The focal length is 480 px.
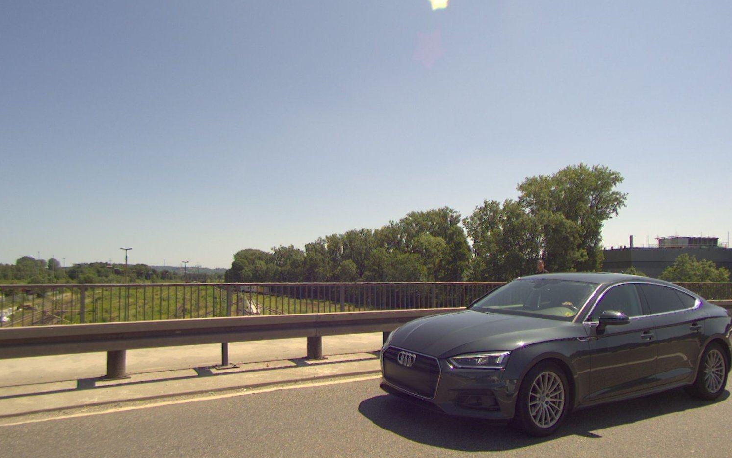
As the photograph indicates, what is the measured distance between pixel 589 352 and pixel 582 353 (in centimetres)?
7

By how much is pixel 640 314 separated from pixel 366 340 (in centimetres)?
443

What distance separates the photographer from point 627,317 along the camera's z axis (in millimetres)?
5030

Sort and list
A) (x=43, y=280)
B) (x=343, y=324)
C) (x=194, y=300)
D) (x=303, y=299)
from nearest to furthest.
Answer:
(x=343, y=324), (x=43, y=280), (x=194, y=300), (x=303, y=299)

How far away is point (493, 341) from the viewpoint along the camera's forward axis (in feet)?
14.6

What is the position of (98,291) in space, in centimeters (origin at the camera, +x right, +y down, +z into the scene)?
(-448, 99, 775)

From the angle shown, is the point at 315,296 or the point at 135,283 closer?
the point at 135,283

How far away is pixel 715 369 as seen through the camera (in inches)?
232

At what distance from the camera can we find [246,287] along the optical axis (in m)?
9.21

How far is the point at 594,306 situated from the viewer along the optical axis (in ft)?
16.8

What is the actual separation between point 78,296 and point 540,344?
23.0 feet

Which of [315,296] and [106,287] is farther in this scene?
[315,296]

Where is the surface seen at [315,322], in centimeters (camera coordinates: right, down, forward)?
(-72, 126, 666)

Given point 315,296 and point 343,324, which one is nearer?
point 343,324

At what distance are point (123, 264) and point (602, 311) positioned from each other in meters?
48.4

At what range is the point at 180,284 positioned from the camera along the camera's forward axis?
8539 millimetres

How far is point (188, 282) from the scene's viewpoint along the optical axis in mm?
8671

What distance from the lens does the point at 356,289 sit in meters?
10.5

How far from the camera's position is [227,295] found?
29.5ft

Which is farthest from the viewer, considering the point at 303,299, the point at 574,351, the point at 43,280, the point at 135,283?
the point at 303,299

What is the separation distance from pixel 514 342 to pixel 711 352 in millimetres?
3024

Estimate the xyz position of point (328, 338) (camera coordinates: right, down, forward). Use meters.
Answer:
(-0.66, 1.85, 8.37)

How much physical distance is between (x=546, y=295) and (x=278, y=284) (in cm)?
506
